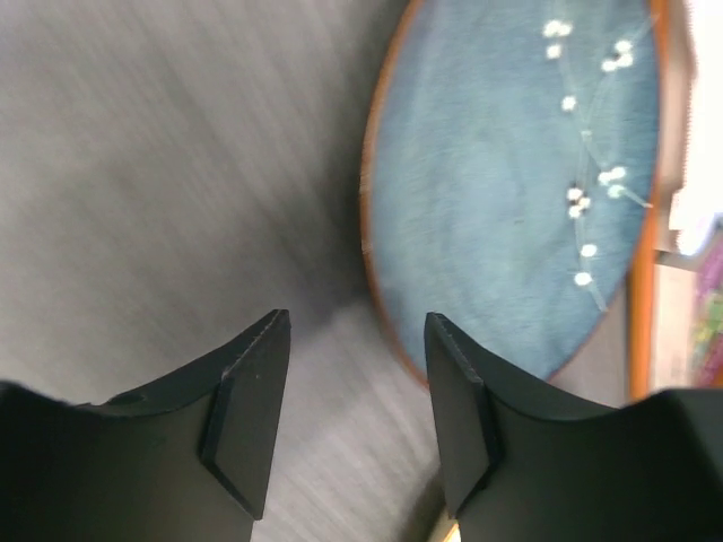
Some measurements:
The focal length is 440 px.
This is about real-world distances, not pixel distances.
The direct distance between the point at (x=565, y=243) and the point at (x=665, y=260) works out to 0.131 m.
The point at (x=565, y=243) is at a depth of 0.244 m.
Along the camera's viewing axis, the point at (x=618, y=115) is 0.235 m out.
